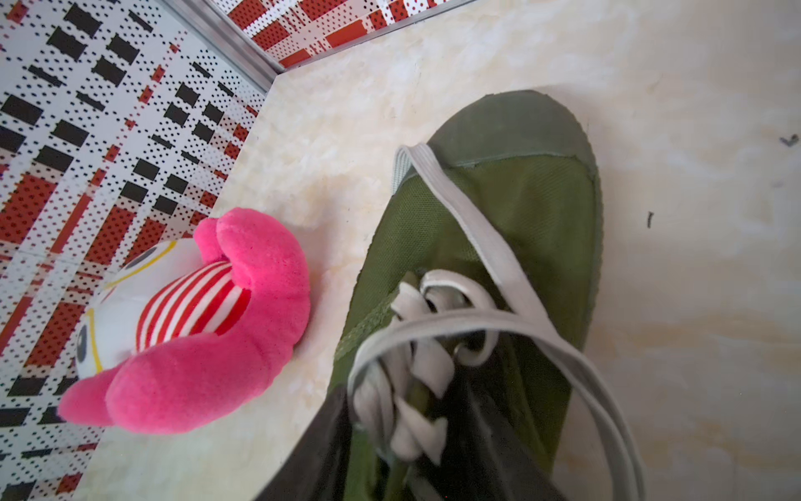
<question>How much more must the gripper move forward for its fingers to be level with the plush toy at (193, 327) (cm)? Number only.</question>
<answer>5.8</answer>
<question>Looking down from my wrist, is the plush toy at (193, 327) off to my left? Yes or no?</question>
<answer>yes</answer>
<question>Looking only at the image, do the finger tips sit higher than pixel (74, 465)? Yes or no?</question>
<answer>yes</answer>
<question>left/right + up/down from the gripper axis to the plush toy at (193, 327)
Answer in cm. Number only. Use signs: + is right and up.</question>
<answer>(-11.8, -2.0)</answer>
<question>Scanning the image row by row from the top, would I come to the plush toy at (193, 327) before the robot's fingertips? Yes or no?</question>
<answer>yes</answer>
